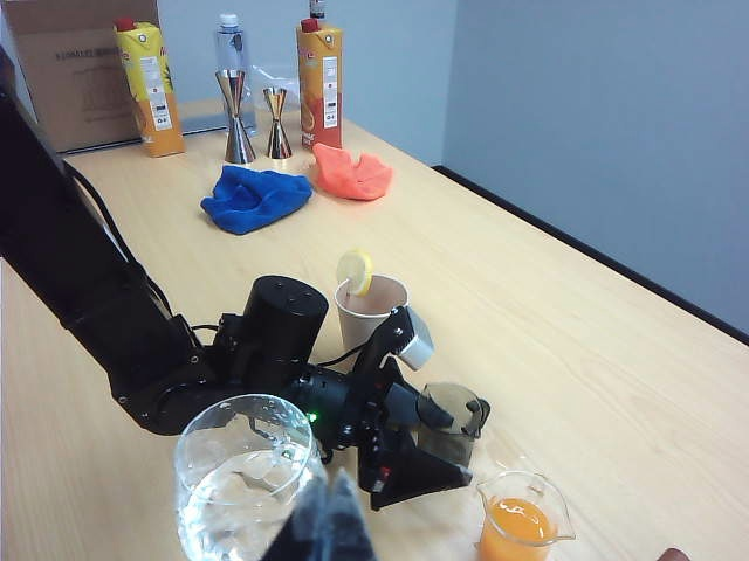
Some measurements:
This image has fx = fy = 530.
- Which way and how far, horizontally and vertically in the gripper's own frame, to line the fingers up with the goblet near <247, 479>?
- left: 6.1cm / down: 14.6cm
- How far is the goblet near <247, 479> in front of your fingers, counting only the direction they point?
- approx. 11.4cm
